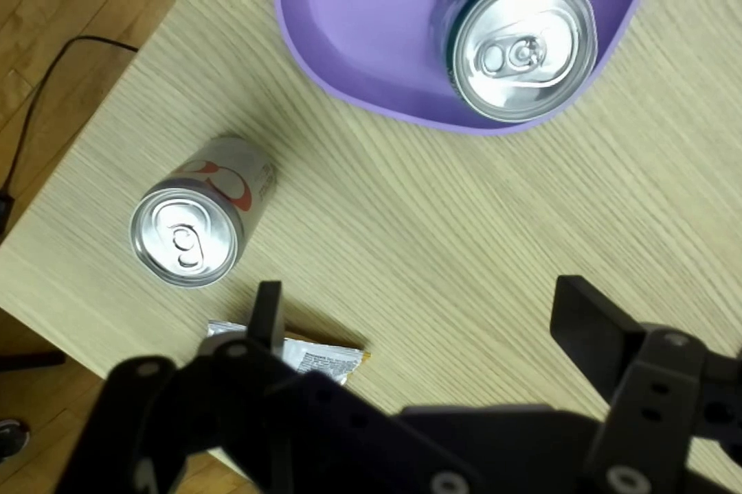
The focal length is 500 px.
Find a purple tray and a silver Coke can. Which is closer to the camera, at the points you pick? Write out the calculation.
Purple tray: at (361, 62), depth ≈ 29.9 cm
Silver Coke can: at (189, 233), depth ≈ 24.2 cm
Compare the depths: 24.2 < 29.9
Closer: silver Coke can
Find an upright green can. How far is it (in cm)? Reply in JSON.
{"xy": [522, 58], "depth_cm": 19.2}
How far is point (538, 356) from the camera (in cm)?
37.6
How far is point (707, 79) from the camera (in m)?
0.29
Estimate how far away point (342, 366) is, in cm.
37.4
